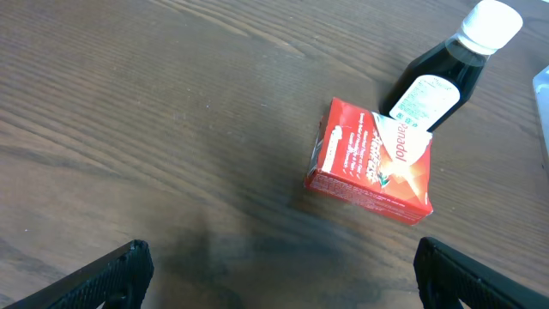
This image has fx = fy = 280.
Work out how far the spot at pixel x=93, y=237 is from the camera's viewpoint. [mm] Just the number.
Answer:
170
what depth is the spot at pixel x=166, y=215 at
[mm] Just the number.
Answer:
185
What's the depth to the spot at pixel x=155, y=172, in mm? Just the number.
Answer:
198
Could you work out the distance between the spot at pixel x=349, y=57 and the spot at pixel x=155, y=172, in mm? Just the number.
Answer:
227
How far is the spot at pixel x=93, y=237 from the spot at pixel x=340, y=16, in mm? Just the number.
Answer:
335
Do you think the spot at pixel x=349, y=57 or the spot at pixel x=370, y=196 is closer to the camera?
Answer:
spot at pixel x=370, y=196
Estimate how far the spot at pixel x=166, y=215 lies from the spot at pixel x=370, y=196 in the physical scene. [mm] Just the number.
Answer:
139
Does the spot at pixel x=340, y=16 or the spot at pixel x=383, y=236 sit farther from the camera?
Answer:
spot at pixel x=340, y=16
